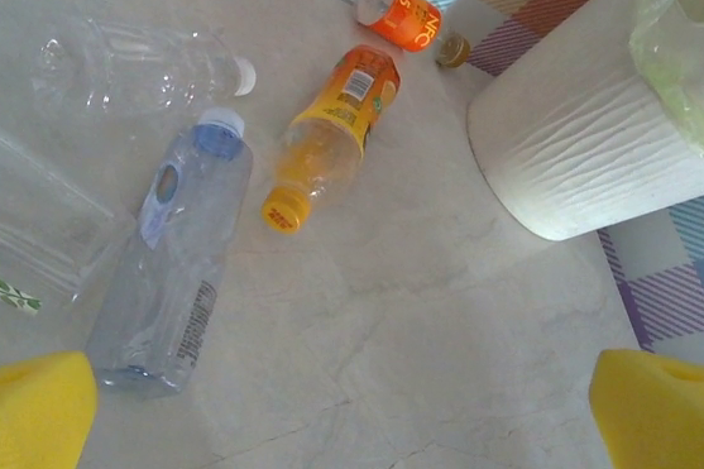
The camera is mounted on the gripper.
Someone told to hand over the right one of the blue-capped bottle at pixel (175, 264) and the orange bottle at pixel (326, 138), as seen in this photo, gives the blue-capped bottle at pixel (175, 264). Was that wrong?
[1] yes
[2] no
1
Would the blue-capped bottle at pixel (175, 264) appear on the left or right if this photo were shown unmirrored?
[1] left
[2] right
1
